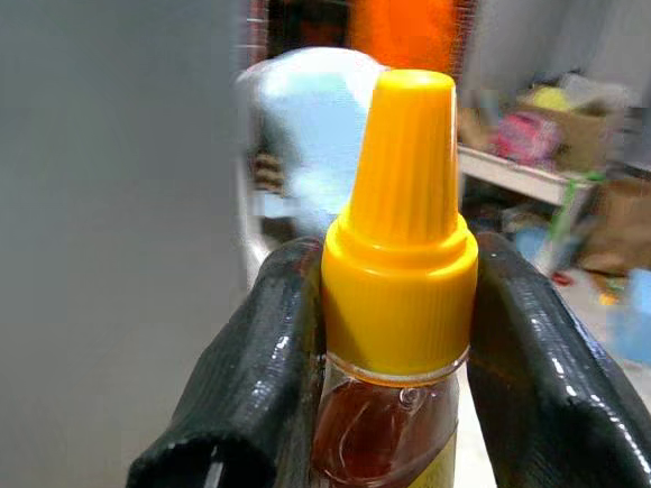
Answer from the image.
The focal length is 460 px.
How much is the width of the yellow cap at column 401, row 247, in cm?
2.2cm

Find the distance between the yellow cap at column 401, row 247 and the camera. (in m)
Estimated at 0.072m.

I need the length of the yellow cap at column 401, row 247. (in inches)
My estimate is 2.0in.

